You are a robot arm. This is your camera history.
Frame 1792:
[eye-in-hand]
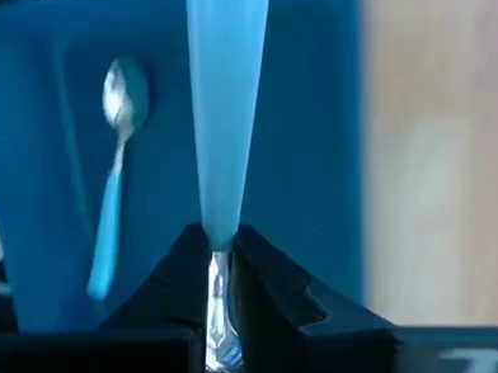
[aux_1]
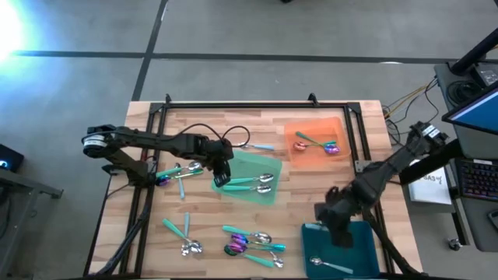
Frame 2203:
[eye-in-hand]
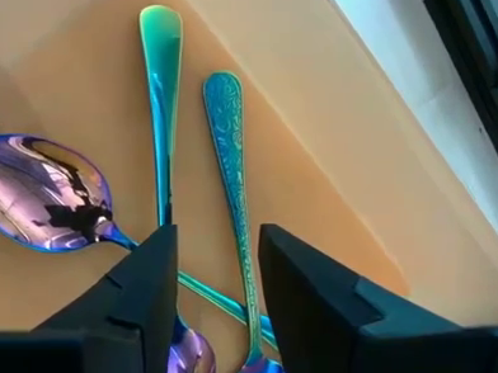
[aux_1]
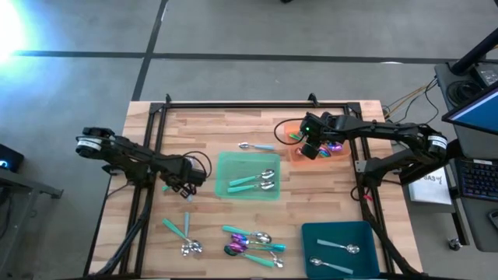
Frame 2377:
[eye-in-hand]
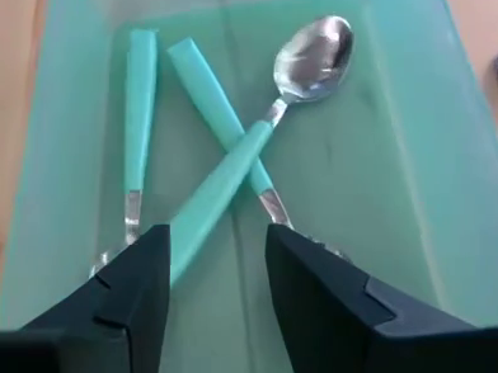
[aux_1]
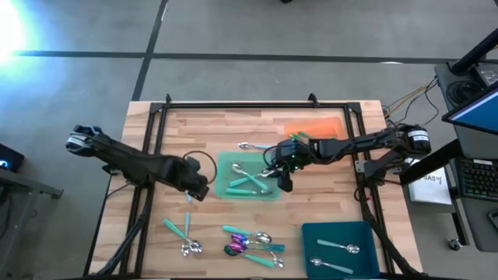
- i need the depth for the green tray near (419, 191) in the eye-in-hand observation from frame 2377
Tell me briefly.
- About 221 mm.
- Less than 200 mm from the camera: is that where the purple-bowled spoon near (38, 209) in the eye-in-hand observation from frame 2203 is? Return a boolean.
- True
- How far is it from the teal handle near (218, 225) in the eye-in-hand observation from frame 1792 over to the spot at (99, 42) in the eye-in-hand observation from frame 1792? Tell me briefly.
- About 186 mm, straight-line.
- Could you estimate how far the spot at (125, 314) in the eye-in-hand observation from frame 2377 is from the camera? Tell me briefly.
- Roughly 60 mm.
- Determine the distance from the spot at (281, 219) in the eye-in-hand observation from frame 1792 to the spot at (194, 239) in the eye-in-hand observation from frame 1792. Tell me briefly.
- Roughly 144 mm.
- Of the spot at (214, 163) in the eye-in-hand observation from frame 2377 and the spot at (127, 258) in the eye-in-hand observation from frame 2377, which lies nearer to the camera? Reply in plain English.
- The spot at (127, 258) in the eye-in-hand observation from frame 2377, I think.
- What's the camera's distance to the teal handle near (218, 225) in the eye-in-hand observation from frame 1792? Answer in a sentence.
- I'd estimate 94 mm.
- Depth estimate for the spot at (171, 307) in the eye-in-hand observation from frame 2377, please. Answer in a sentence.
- It's 203 mm away.
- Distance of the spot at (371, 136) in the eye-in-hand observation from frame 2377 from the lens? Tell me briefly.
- About 234 mm from the camera.
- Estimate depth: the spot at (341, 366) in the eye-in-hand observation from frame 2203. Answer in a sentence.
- It's about 68 mm away.
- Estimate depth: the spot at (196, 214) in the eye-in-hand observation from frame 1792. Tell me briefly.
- Roughly 248 mm.
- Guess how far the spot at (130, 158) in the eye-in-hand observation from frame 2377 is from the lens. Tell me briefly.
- Roughly 230 mm.
